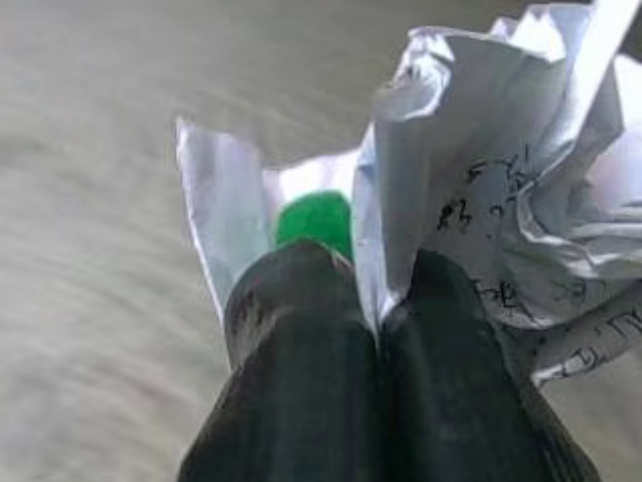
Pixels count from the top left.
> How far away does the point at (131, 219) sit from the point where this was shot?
77.6 cm
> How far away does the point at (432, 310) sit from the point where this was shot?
7.5 cm
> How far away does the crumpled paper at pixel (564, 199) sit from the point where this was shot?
10.4 cm
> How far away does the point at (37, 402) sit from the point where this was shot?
58.0 cm
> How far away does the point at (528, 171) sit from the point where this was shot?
10.2 cm
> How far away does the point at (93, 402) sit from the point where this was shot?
58.6 cm
